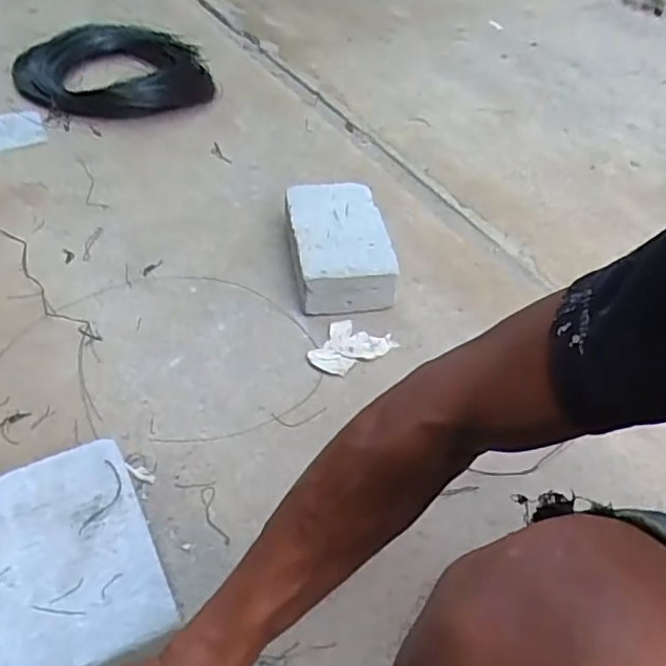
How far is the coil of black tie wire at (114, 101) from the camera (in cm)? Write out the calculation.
Endpoints: (11, 71), (209, 71)
Actual size ≈ 37.4 cm
Apparent size = 209 − 11 = 198 px
Focal length ≈ 630 px
Depth = focal length × actual size / apparent size = 630 × 37.4 / 198 = 119.0 cm
